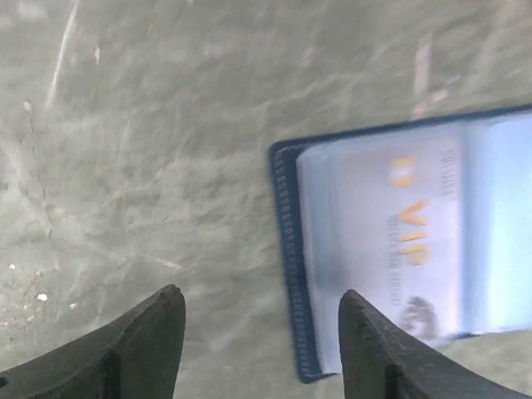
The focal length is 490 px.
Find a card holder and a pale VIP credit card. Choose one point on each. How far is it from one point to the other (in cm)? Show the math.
Card holder: pixel (517, 263), depth ≈ 21.5 cm
Pale VIP credit card: pixel (397, 177), depth ≈ 19.1 cm
Gap in the image plane ≈ 6.8 cm
Depth gap = 21.5 - 19.1 = 2.4 cm
Total distance = √(gap in the image plane² + depth gap²) = √(6.8² + 2.4²) = 7.2 cm
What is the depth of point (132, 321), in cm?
10.9
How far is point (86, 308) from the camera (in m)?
0.186
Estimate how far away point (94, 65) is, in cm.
16.8
